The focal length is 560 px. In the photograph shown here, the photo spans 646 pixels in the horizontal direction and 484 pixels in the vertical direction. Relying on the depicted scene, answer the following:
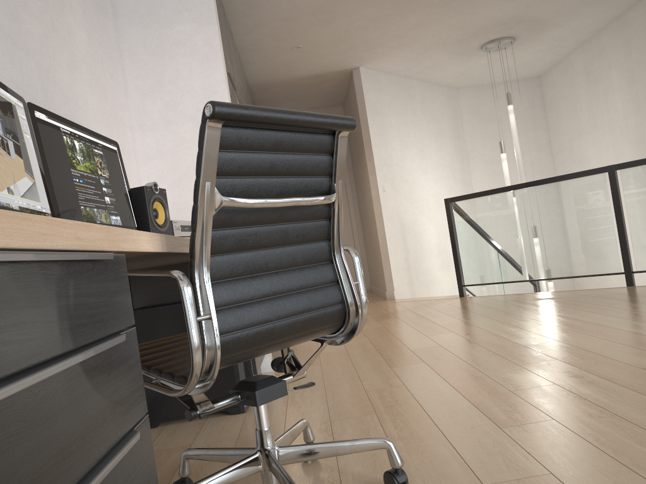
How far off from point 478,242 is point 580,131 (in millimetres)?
2941

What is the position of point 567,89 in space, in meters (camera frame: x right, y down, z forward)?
(3.24, -2.02, 7.40)

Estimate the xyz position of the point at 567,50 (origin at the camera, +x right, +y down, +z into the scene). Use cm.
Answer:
(307, -241, 702)

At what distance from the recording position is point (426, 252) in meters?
6.96

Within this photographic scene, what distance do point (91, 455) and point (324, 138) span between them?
3.11 feet

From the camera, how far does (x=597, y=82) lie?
6695 millimetres

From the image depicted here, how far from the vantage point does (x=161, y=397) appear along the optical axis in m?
2.47

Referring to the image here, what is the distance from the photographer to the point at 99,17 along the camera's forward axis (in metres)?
3.06

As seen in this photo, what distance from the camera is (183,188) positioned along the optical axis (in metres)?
3.35

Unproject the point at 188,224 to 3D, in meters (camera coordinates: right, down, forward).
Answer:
(-0.70, -0.09, 2.91)

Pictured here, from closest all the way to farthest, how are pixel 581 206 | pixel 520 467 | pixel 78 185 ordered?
pixel 520 467 → pixel 78 185 → pixel 581 206

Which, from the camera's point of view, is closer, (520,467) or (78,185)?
(520,467)

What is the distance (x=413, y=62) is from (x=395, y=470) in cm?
583

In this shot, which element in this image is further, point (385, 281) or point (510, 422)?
point (385, 281)

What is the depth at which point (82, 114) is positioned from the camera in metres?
2.56

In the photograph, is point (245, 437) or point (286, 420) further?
point (286, 420)

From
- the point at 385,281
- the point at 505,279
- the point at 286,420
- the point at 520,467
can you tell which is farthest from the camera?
the point at 385,281

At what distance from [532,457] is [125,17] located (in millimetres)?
3188

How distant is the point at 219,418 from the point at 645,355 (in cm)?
187

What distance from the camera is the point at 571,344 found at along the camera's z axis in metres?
2.84

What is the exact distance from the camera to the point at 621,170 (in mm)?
4536

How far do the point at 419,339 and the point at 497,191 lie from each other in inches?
86.2

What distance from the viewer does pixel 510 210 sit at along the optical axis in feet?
17.0
